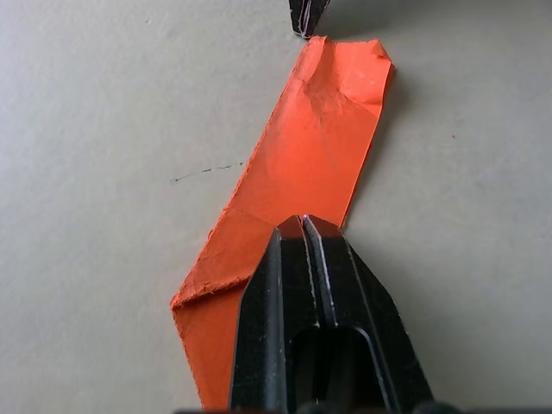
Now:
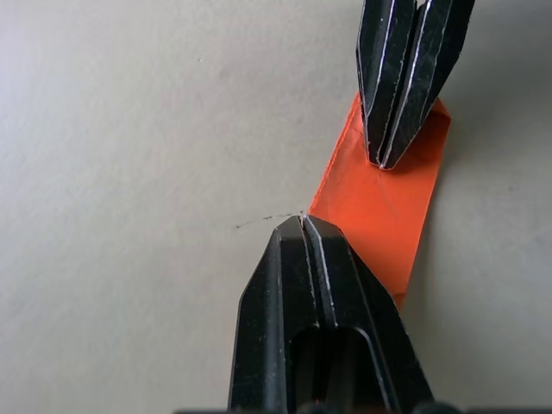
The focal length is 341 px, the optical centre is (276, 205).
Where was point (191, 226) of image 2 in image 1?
[130, 181]
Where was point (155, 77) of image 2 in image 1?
[103, 39]
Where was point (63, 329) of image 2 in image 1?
out of view
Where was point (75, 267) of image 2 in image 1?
[11, 226]
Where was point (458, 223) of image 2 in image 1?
[398, 170]
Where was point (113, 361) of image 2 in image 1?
[45, 315]
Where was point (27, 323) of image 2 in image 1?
out of view
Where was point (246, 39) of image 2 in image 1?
[196, 0]
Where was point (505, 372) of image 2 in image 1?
[439, 312]
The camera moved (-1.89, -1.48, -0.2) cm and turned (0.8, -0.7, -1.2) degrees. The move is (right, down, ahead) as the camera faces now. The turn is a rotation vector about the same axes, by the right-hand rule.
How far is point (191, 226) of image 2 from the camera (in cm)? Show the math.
Same point in image 1: (130, 181)
Lens distortion: small
Without the rotation = (130, 181) rotated by (-0.8, 0.7, 1.2) degrees = (136, 183)
Parallax in x = 136 - 191 = -55 px
Pixels from centre = 136 - 276 = -140 px
Depth = (focal length * move right - pixels from centre * move ahead) / parallax = (341 * (-1.89) - (-140) * (-0.2)) / (-55) = (-644.49 - 28) / (-55) = -672.49 / (-55) = 12.2 cm
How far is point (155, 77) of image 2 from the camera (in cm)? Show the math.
Same point in image 1: (103, 39)
Lens distortion: small
Without the rotation = (103, 39) rotated by (-0.8, 0.7, 1.2) degrees = (113, 42)
Parallax in x = 113 - 155 = -42 px
Pixels from centre = 113 - 276 = -163 px
Depth = (focal length * move right - pixels from centre * move ahead) / parallax = (341 * (-1.89) - (-163) * (-0.2)) / (-42) = (-644.49 - 32.6) / (-42) = -677.09 / (-42) = 16.1 cm
